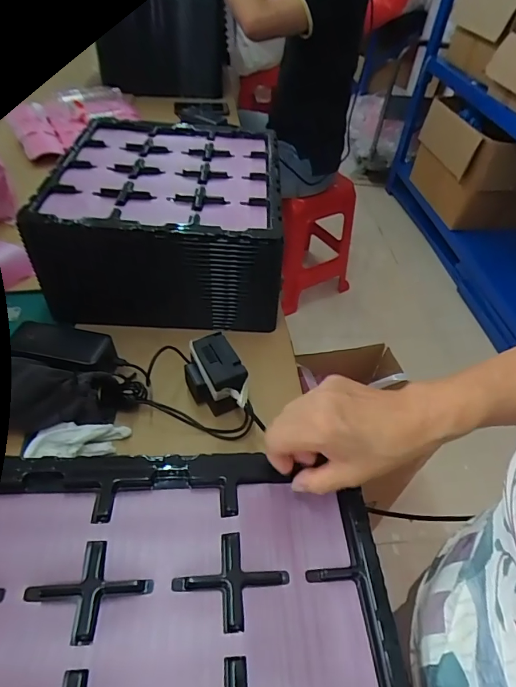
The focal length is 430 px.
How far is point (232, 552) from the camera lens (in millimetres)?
339

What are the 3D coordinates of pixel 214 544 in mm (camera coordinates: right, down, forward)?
(-39, 178, 380)

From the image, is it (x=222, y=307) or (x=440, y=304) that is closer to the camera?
(x=222, y=307)

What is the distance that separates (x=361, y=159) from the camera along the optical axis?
251.9 centimetres

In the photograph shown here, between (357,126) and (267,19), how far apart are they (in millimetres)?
1667

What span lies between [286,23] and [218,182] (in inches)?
27.41

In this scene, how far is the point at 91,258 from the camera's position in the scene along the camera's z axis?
0.568 meters

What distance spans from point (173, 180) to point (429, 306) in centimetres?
147.1

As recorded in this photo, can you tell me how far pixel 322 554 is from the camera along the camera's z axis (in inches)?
13.98

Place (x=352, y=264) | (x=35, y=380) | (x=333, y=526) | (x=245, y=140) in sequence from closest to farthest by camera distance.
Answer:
(x=333, y=526), (x=35, y=380), (x=245, y=140), (x=352, y=264)

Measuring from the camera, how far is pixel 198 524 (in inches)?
15.42

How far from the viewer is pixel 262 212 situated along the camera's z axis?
2.067ft

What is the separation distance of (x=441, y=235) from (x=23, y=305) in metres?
1.882

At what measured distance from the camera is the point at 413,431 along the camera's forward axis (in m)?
0.325

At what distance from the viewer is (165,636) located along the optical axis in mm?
338

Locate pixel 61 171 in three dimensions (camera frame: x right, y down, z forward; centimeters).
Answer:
(-29.0, -25.3, 63.5)

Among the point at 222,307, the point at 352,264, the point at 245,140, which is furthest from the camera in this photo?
the point at 352,264

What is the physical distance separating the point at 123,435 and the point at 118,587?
0.713 feet

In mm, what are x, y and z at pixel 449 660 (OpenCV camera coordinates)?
(125, 206, 280)

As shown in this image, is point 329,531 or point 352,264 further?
point 352,264

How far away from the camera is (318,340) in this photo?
1650 millimetres

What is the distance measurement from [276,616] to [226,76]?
1993mm

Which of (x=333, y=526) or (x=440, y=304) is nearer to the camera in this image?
(x=333, y=526)
